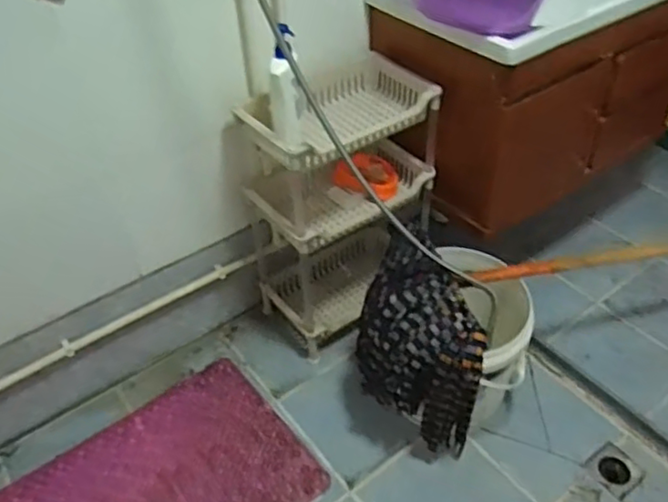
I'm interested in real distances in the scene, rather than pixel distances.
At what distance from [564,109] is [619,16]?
220 millimetres

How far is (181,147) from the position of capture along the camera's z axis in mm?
1445

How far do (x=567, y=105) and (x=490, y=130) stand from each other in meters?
0.22

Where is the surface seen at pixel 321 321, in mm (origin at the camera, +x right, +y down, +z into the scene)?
(-35, 196, 1754)

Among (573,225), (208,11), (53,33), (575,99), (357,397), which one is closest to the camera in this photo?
(53,33)

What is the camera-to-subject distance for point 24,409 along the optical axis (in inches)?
58.79

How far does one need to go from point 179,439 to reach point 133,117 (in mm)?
758

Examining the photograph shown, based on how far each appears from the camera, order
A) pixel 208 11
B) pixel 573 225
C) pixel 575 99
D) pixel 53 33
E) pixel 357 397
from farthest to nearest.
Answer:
pixel 573 225 > pixel 357 397 > pixel 575 99 > pixel 208 11 > pixel 53 33

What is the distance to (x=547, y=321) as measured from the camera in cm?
172.1

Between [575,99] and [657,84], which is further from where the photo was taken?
[657,84]

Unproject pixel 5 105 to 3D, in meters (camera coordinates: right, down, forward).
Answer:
(-0.617, -0.273, 1.178)

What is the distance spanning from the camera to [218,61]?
4.466 ft

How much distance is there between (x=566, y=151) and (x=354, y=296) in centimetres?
68.4

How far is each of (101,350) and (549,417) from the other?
1102 millimetres

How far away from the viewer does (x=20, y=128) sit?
1.23 meters

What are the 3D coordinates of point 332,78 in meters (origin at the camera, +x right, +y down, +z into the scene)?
(-0.004, -0.420, 1.521)

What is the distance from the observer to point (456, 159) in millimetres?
1456

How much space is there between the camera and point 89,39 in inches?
47.70

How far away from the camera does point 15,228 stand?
132.7 cm

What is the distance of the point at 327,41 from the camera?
149.5 centimetres

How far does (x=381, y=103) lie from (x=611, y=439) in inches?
37.36

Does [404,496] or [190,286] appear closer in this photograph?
[404,496]

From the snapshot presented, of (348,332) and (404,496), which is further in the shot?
(348,332)
